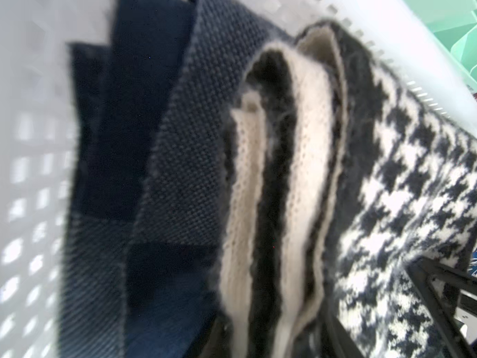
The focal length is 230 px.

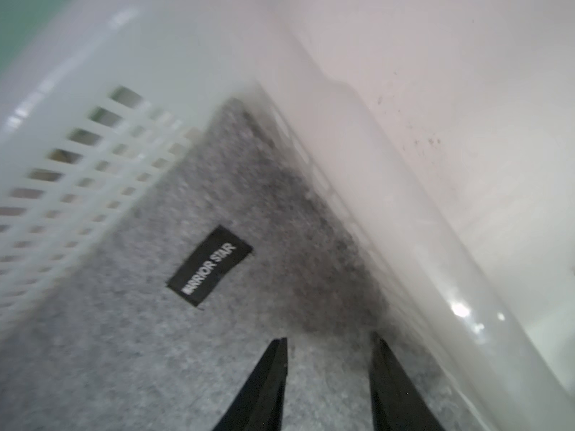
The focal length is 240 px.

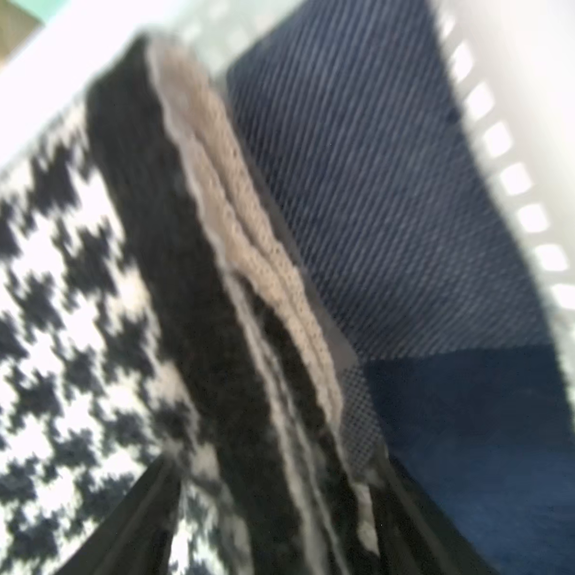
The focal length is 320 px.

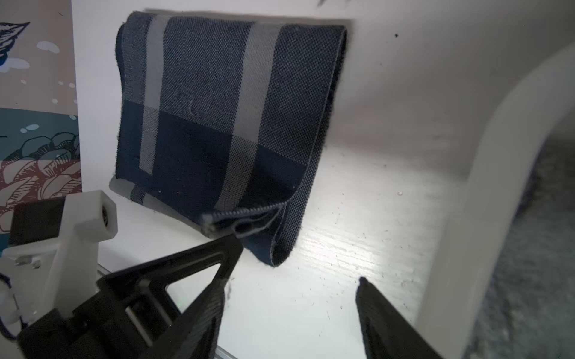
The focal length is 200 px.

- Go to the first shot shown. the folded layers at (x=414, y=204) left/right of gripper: right
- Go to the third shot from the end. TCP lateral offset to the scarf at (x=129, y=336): left by 97 millimeters
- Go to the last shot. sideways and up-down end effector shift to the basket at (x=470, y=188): right by 134 millimeters, up by 15 millimeters
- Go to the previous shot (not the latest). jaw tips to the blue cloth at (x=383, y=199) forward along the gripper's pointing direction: 25 millimeters
